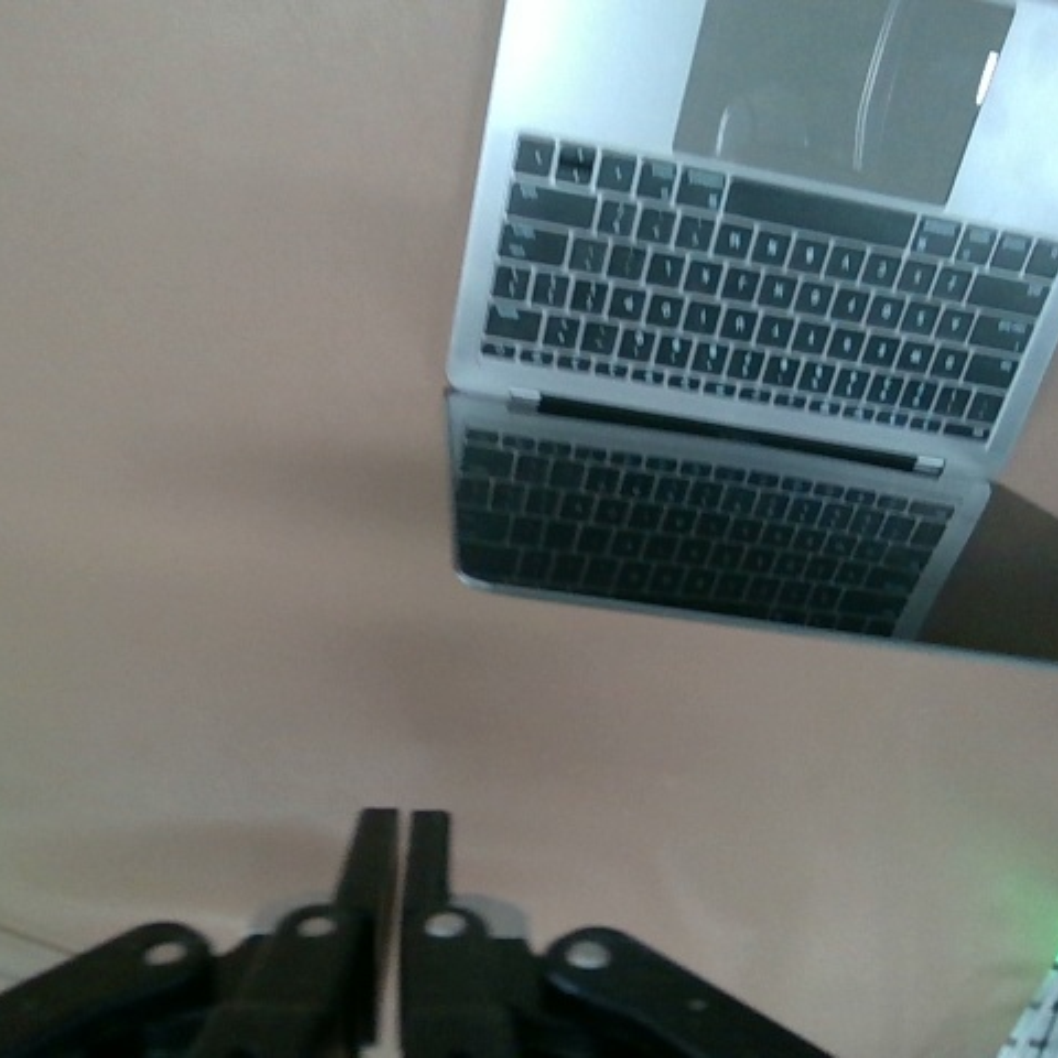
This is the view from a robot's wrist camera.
What width must the gripper clear to close on the keyboard at 644,270, in inches?
Answer: 3.9 inches
I'm curious how long the keyboard at 644,270 is. Give it in inches.
Answer: 10.7 inches
How far is the laptop at 801,221 located from the keyboard at 644,270, in inches?
Answer: 3.0 inches
Distance of the keyboard at 644,270 from the lens, in inches?
Answer: 15.7 inches
